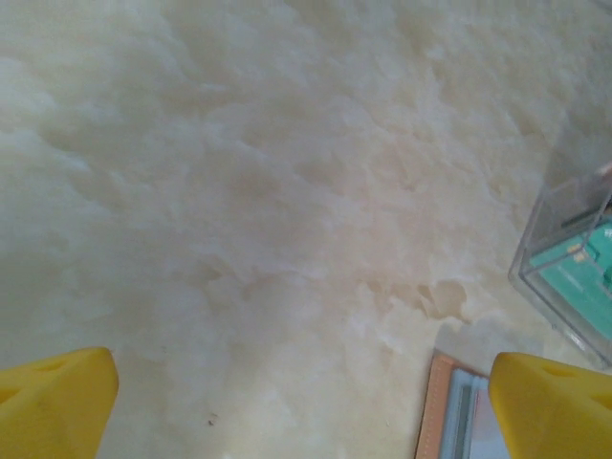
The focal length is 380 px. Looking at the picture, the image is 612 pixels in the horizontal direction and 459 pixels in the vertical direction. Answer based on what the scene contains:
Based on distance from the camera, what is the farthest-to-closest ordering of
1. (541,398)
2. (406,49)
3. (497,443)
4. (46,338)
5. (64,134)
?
(406,49) → (497,443) → (64,134) → (46,338) → (541,398)

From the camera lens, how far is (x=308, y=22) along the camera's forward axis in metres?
0.260

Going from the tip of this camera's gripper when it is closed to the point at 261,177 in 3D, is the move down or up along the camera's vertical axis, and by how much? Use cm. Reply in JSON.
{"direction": "up", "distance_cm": 6.5}

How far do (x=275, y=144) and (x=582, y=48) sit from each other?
1.362ft

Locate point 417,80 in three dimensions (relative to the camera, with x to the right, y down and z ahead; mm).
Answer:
(91, -117, 289)

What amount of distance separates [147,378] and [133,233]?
2.58 inches

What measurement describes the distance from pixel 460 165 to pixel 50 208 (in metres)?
0.262

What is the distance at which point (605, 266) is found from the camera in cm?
25.5

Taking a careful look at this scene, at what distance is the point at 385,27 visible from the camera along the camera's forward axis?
292 millimetres

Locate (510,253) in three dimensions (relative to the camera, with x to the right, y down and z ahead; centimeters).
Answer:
(15.5, 1.6, 27.6)

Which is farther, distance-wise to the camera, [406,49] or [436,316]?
[406,49]

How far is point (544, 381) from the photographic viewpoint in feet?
0.245

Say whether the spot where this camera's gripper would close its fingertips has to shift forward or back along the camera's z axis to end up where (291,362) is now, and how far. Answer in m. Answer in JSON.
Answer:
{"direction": "forward", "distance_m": 0.096}

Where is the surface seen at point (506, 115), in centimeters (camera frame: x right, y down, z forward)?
(17.9, -10.2, 32.3)

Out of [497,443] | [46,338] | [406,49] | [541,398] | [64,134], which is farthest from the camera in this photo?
[406,49]

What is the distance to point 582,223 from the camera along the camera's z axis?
0.826 ft

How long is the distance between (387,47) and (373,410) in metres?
0.254

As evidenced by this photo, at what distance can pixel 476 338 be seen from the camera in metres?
0.241

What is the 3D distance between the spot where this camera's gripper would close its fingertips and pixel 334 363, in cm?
11.1

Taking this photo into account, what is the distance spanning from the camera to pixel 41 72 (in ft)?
0.594

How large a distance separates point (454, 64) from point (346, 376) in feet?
0.878

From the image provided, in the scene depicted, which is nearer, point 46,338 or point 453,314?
point 46,338

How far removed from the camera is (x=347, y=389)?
0.197m

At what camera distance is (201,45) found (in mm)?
221

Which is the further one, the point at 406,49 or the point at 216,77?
the point at 406,49

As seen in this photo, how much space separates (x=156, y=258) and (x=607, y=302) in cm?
30.5

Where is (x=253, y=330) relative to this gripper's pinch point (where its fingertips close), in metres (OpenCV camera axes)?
(-0.023, 0.014, 0.093)
